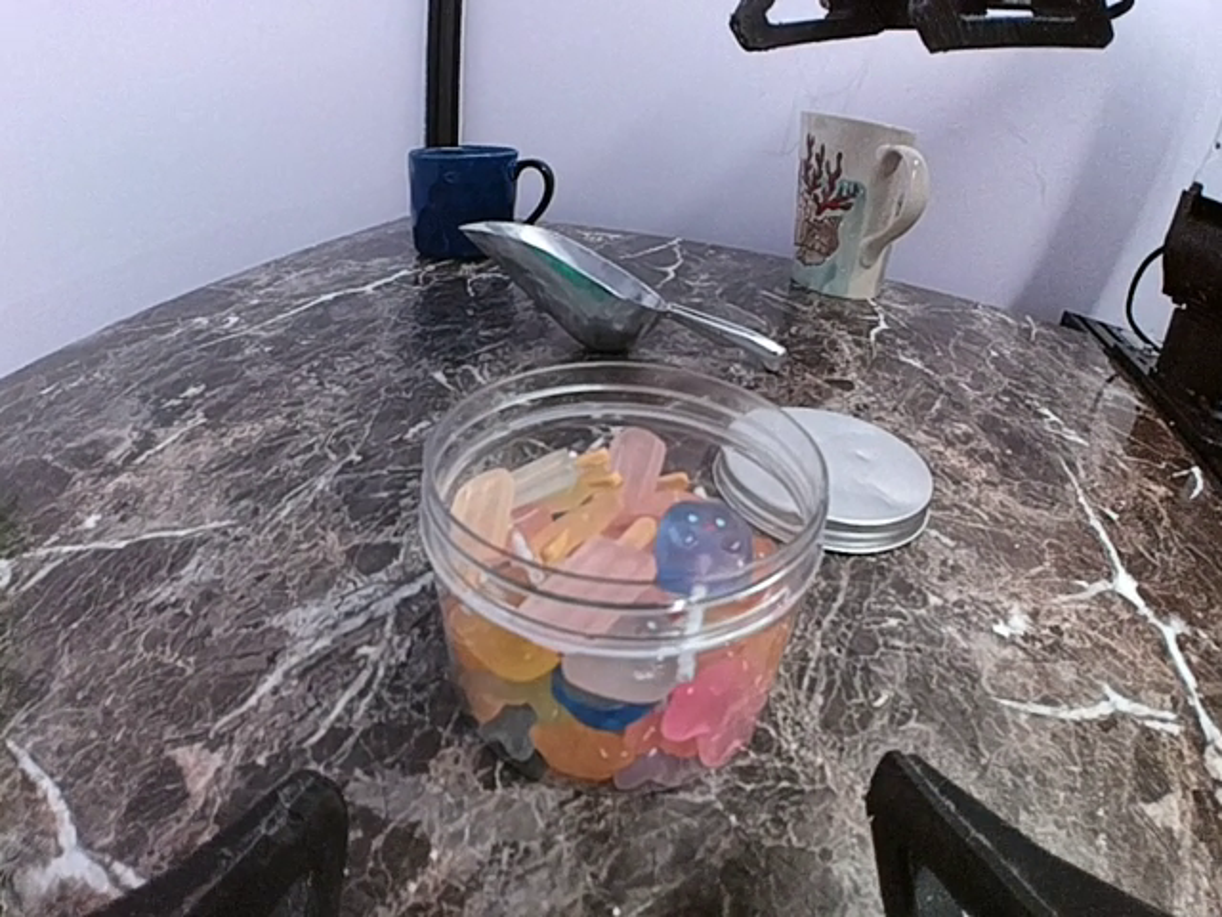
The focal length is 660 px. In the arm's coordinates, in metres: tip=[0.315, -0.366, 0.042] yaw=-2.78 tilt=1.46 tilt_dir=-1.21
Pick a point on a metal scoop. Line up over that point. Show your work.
Metal scoop: at (600, 304)
Where the gripper would land: (603, 889)
Gap right in the image ≈ -0.002 m
Gap up in the image ≈ 0.253 m
Image right, in the arm's axes = (cos(yaw), sin(yaw)) = (cos(-2.78), sin(-2.78)) = (-0.935, -0.354)
Image up, in the arm's axes = (-sin(yaw), cos(yaw)) = (0.354, -0.935)
Move = gap right × image right + gap up × image up = -0.002 × (-0.935, -0.354) + 0.253 × (0.354, -0.935) = (0.091, -0.236) m
New position = tip + move = (0.315, -0.366) + (0.091, -0.236) = (0.406, -0.602) m
Distance to move = √(0.091² + (-0.236)²) = 0.253 m
Lined up before the move (within 0.02 m)? 0.253 ≥ 0.02, so no
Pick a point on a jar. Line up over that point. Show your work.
Jar: at (613, 677)
Where the gripper would land: (603, 889)
Gap right in the image ≈ 0.000 m
Gap up in the image ≈ 0.022 m
Image right, in the arm's axes = (cos(yaw), sin(yaw)) = (cos(-2.78), sin(-2.78)) = (-0.935, -0.354)
Image up, in the arm's axes = (-sin(yaw), cos(yaw)) = (0.354, -0.935)
Move = gap right × image right + gap up × image up = 0.000 × (-0.935, -0.354) + 0.022 × (0.354, -0.935) = (0.008, -0.021) m
New position = tip + move = (0.315, -0.366) + (0.008, -0.021) = (0.323, -0.387) m
Distance to move = √(0.008² + (-0.021)²) = 0.022 m
Lined up before the move (within 0.02 m)? 0.022 ≥ 0.02, so no
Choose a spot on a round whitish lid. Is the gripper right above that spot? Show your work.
Round whitish lid: at (881, 486)
Where the gripper would land: (603, 889)
Gap right in the image ≈ 0.100 m
Gap up in the image ≈ 0.133 m
Image right, in the arm's axes = (cos(yaw), sin(yaw)) = (cos(-2.78), sin(-2.78)) = (-0.935, -0.354)
Image up, in the arm's axes = (-sin(yaw), cos(yaw)) = (0.354, -0.935)
Move = gap right × image right + gap up × image up = 0.100 × (-0.935, -0.354) + 0.133 × (0.354, -0.935) = (-0.046, -0.160) m
New position = tip + move = (0.315, -0.366) + (-0.046, -0.160) = (0.269, -0.526) m
Distance to move = √((-0.046)² + (-0.160)²) = 0.166 m
Lined up (within 0.02 m)? 0.166 ≥ 0.02, so no
